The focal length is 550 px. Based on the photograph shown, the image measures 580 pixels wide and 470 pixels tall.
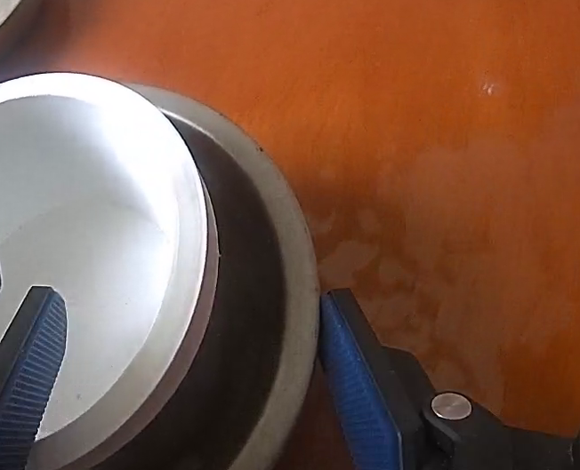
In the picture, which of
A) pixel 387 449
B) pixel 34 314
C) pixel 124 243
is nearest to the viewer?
pixel 387 449

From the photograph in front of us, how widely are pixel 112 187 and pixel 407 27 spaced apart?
0.139 metres

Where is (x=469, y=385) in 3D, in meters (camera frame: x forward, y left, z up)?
(0.154, -0.054, -0.045)

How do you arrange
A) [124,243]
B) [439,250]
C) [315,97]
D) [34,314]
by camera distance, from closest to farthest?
[34,314], [124,243], [439,250], [315,97]

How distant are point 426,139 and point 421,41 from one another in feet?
0.158

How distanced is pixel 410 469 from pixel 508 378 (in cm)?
9.4

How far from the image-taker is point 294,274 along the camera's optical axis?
0.122 meters

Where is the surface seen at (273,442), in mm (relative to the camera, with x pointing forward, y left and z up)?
(107, 2, -43)

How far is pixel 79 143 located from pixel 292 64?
0.323ft

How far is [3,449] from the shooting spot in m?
0.073

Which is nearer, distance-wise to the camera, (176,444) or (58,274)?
(176,444)

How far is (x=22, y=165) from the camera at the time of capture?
0.494 ft

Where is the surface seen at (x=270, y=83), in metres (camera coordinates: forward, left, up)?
(0.208, 0.007, 0.058)

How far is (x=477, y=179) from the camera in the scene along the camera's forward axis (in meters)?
0.182

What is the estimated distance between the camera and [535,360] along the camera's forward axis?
0.508 ft

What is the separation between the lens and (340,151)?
19.2 centimetres

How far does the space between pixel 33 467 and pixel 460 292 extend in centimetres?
12.8

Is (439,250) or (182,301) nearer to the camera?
(182,301)

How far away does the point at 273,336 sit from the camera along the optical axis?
4.63 inches

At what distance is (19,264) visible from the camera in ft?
0.498

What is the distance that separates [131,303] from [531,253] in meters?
0.125

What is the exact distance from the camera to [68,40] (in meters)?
0.232
